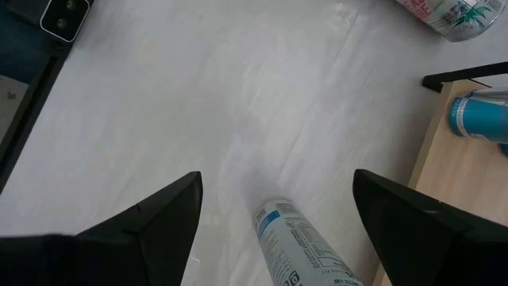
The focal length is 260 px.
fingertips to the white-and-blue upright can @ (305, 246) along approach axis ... 3 in
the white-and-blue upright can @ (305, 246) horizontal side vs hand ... right
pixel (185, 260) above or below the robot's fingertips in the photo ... below
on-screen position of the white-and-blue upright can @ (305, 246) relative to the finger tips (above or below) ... below
